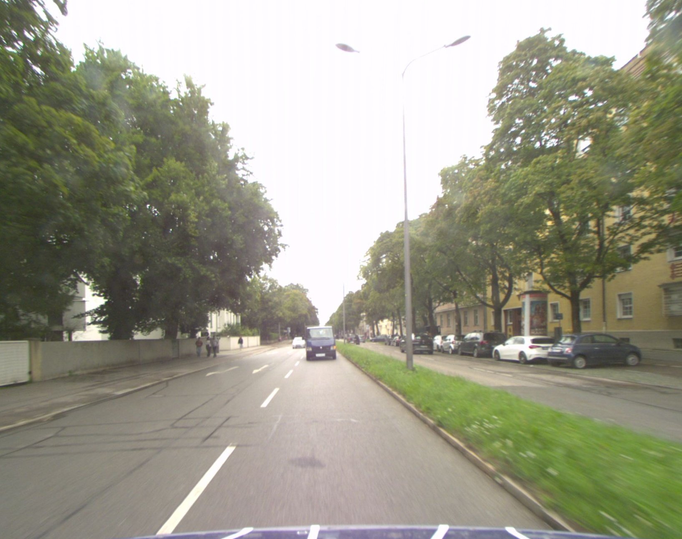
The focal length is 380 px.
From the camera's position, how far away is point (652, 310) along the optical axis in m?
23.8

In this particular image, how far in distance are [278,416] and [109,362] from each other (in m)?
13.9

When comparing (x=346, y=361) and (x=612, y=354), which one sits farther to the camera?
(x=346, y=361)

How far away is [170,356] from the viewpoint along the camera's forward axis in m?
24.4

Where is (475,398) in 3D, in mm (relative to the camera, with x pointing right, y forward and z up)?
(2338, 6562, -2268)

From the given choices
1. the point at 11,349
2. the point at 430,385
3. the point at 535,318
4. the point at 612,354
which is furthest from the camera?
the point at 535,318

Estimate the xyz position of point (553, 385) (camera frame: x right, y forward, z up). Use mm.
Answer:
(6681, 12091, -3678)

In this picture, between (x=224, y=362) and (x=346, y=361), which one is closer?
(x=346, y=361)

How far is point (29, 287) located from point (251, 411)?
1090 centimetres

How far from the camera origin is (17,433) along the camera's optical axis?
22.8ft

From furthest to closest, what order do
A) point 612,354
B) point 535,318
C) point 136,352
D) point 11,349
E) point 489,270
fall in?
point 489,270 → point 535,318 → point 136,352 → point 612,354 → point 11,349

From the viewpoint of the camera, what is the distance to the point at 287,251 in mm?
22963

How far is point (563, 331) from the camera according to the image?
31.7 meters

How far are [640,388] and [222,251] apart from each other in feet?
56.3

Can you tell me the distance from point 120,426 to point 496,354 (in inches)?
788

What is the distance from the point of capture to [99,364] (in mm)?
16360

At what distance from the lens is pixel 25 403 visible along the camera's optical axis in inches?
371

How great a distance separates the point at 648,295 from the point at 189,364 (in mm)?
28025

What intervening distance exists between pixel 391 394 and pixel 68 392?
1051cm

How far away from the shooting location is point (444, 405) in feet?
21.1

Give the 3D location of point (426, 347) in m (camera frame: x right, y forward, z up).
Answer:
(5.96, 27.06, -5.58)

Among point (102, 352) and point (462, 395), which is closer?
point (462, 395)

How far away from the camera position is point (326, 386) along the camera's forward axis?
1161cm
